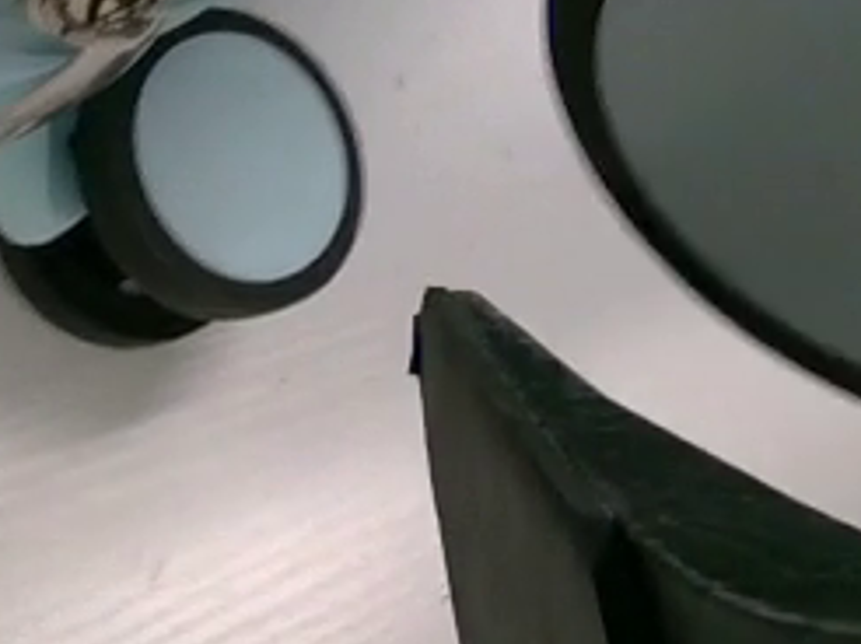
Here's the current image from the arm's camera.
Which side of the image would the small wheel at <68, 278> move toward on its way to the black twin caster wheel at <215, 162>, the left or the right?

Right.

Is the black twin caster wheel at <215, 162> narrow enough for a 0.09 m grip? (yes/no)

Yes.

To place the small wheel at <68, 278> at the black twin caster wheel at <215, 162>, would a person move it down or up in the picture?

Up.

